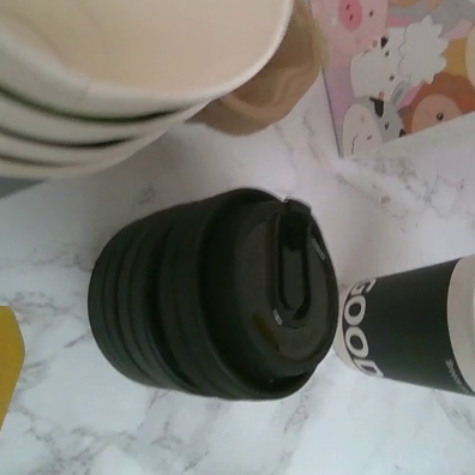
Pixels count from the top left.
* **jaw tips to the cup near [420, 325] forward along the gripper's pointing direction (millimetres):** 125
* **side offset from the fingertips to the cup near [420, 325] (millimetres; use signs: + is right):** 92
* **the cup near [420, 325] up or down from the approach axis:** down
